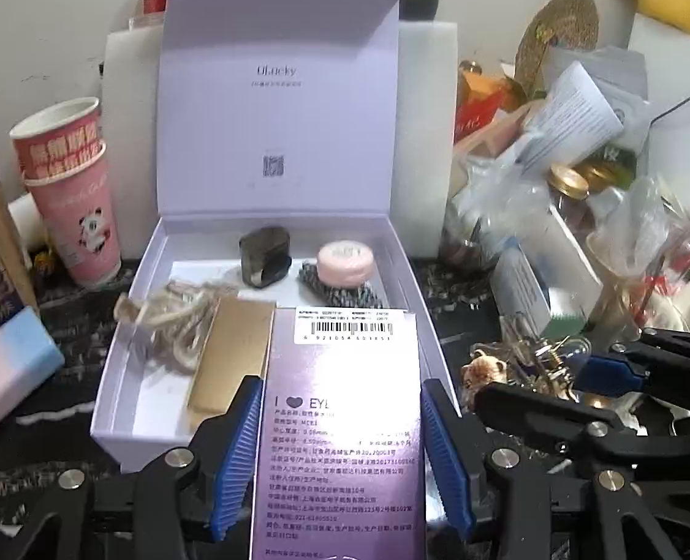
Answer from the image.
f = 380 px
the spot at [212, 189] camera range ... 32.5 centimeters
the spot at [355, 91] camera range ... 31.6 centimeters
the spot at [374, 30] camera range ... 29.8 centimeters
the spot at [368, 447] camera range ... 10.2 centimeters
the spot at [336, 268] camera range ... 31.2 centimeters
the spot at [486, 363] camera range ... 13.4 centimeters
